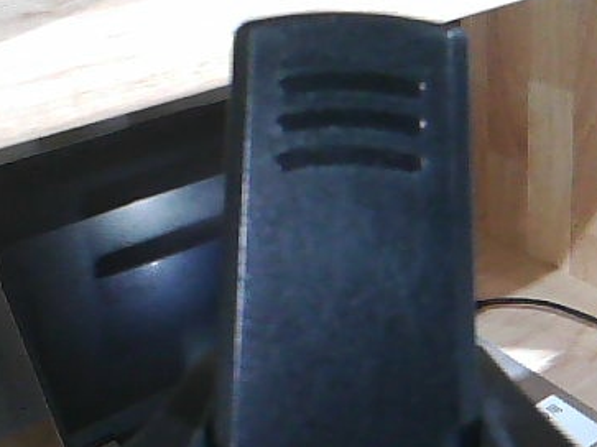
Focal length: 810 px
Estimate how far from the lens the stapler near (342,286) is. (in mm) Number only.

100

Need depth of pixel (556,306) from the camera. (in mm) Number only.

681

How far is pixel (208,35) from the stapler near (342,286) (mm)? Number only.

224

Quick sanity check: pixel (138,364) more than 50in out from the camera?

no

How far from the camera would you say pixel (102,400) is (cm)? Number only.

58.4

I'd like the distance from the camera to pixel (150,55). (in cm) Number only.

28.8

